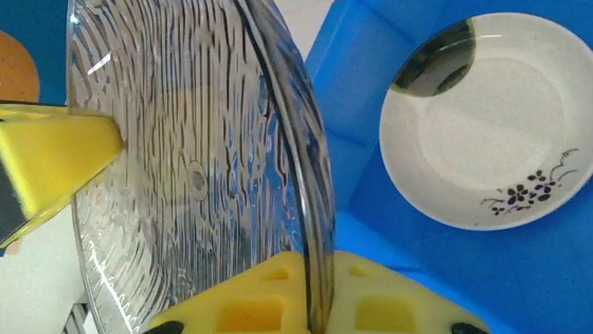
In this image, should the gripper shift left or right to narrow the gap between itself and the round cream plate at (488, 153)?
right
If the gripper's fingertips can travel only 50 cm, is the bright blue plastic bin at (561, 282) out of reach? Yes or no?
no
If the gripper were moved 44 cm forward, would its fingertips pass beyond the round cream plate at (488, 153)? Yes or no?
yes
